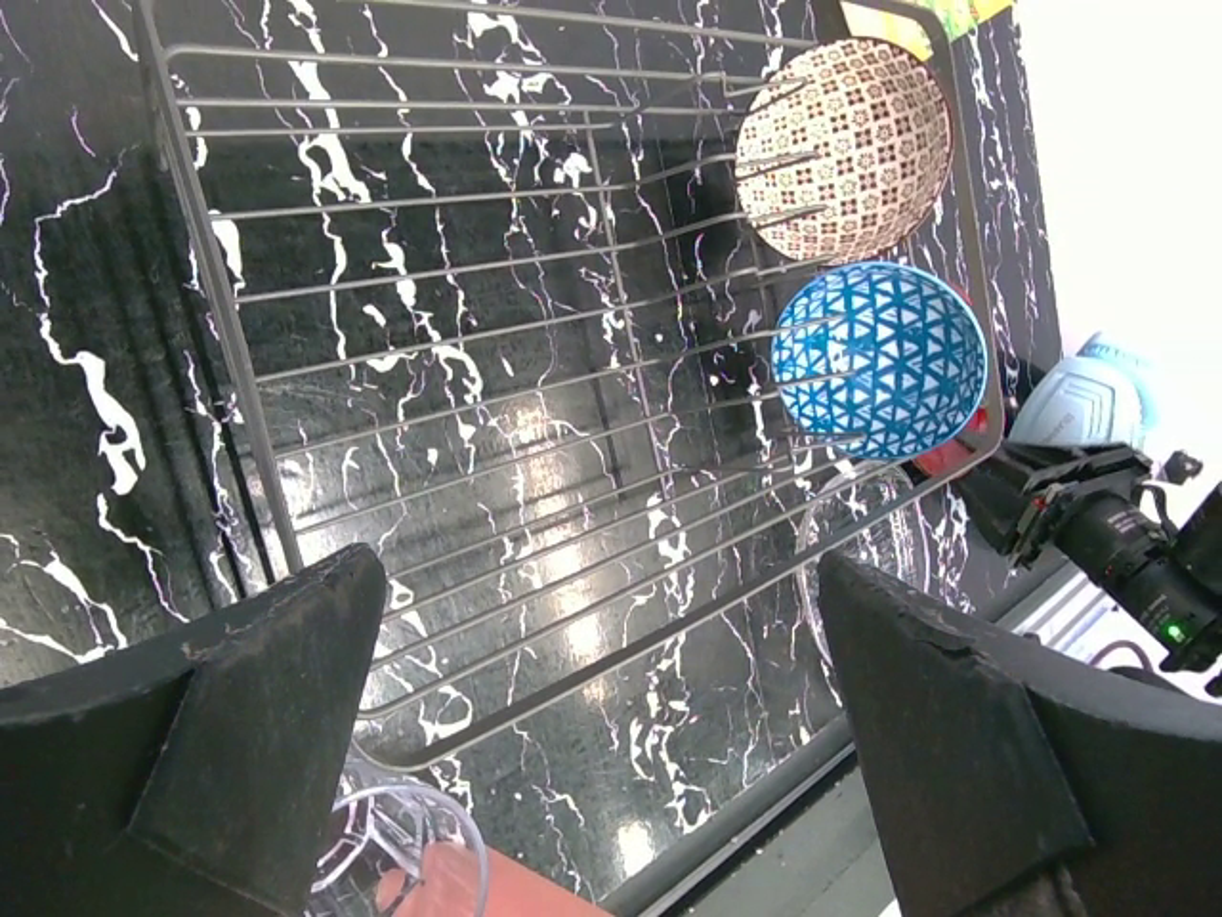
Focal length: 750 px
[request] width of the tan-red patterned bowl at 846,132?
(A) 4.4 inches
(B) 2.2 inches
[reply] (A)
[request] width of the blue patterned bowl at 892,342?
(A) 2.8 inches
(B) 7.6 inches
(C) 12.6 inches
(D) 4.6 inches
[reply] (D)
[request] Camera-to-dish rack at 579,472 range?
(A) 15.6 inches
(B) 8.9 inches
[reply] (A)
